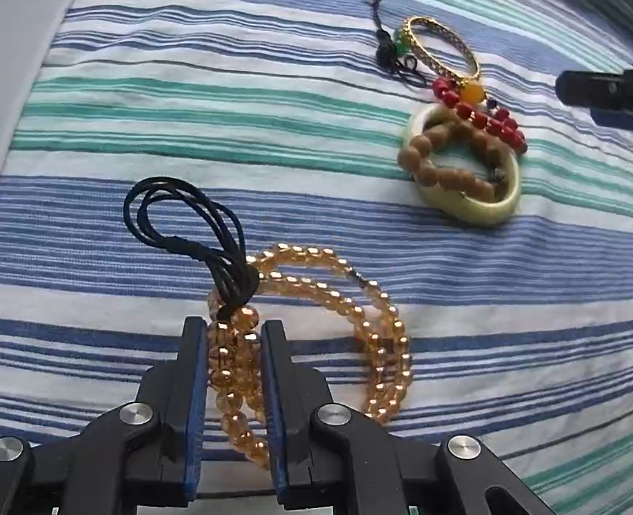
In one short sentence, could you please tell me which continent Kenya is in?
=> Kenya is in Africa.
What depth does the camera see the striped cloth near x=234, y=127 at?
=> Around 7.6 in.
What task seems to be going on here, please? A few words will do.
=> Picking up beaded jewellery
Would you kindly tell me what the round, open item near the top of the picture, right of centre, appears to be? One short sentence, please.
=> It appears to be a gold-coloured bangle.
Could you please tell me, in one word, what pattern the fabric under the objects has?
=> Stripes
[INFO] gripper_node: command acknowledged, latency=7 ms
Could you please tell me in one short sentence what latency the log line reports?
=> The log line reports a latency of 7 ms.
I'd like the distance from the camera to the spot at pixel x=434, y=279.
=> 7.5 in, roughly.
